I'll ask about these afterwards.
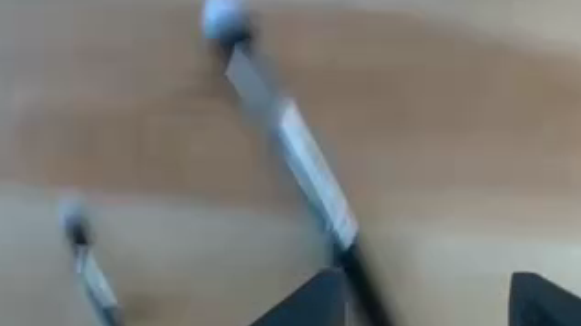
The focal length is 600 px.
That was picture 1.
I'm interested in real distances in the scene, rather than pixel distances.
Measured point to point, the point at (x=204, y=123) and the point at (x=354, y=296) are 1.8 in apart.
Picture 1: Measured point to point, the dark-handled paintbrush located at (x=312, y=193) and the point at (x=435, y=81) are 1.4 in apart.
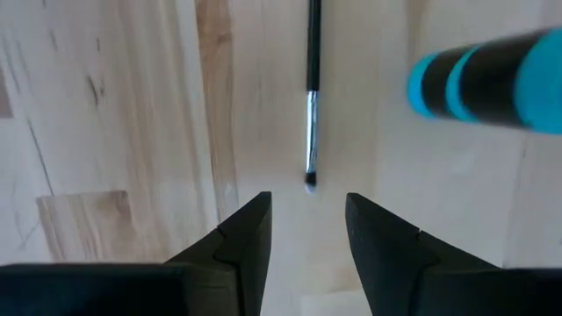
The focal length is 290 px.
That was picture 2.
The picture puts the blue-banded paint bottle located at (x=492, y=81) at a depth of 3.8 in.
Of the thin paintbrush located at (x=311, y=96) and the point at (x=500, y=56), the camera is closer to the point at (x=500, y=56).
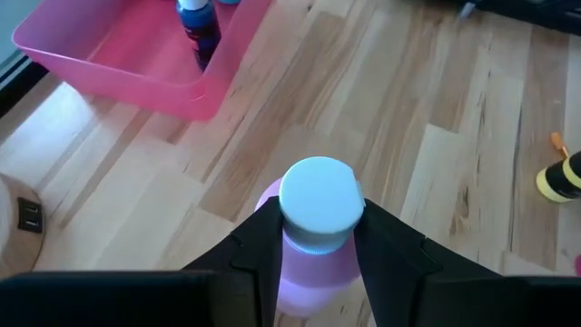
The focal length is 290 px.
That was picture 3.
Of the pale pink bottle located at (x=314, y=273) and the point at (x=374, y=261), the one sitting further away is the pale pink bottle located at (x=314, y=273).
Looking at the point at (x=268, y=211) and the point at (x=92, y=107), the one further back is the point at (x=92, y=107).
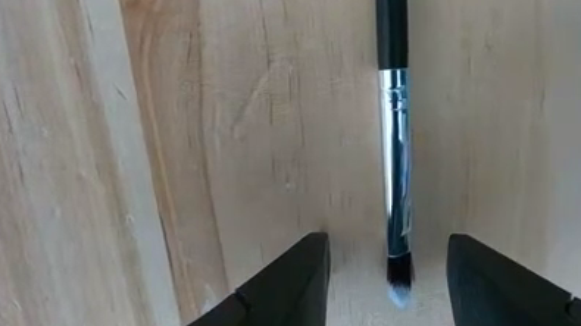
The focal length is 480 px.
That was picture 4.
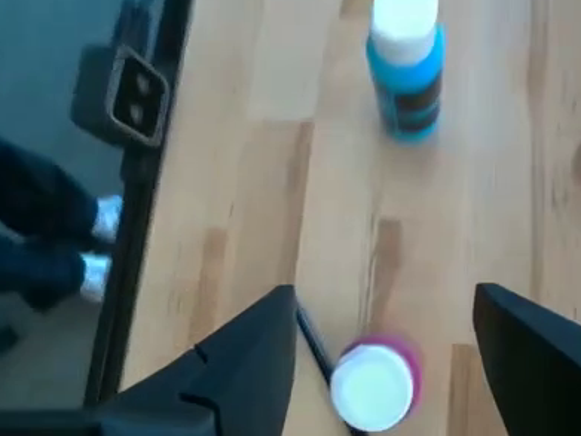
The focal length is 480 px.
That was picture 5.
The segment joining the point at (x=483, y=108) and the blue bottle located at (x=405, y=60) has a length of 3.8 in.
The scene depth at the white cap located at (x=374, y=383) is 6.1 in.
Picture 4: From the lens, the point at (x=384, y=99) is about 3.9 in away.
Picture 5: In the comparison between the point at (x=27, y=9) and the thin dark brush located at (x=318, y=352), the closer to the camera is the thin dark brush located at (x=318, y=352).
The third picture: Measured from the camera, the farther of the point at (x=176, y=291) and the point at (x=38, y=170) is the point at (x=38, y=170).
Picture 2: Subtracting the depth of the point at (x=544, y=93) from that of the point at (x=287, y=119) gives 2.5 in.
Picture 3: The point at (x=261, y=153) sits 11.4 in from the camera.
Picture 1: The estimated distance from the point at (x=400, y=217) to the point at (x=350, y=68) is 1.3 in.
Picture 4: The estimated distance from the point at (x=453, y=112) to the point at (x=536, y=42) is 0.9 in.
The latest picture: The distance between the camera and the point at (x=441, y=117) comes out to 10.6 in.
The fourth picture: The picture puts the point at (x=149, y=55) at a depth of 3.9 in.
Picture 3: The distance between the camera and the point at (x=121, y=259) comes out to 9.7 in.
